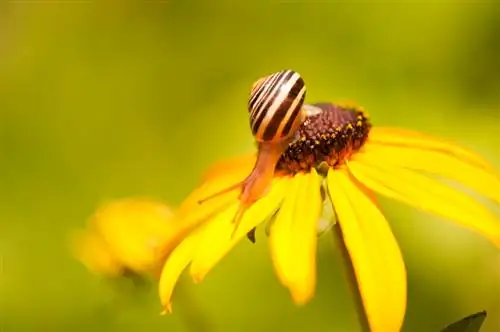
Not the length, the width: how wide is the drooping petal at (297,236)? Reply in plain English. 9 millimetres wide.
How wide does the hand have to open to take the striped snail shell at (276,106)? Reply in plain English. That'd be about 14 millimetres.
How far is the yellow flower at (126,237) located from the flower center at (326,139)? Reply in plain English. Straight line: 65 millimetres.
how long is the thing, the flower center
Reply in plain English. Around 20 millimetres, longest side.
